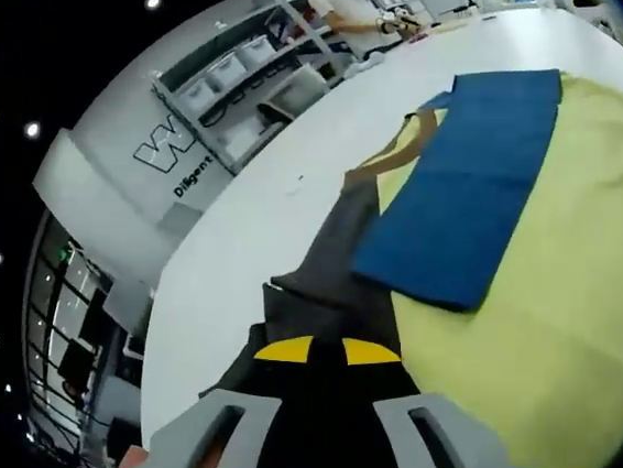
[request] In this photo, does the point at (x=511, y=183) lie less than 65 millimeters from the point the shot was taken from?
[reply] No.
[request] Say whether the point at (x=337, y=265) is located less than 80 millimeters from the camera that shot this.
[reply] No.
[request] Would the point at (x=223, y=231) be more than 200 millimeters from the camera in this shot?
[reply] Yes.
[request] Quick one: depth of the point at (x=461, y=309)?
[reply] Roughly 83 millimeters.
[request] depth of the point at (x=301, y=298)
[reply] Roughly 146 millimeters.
[request] The point at (x=445, y=67) is it farther from camera than the point at (x=460, y=122)?
[reply] Yes.
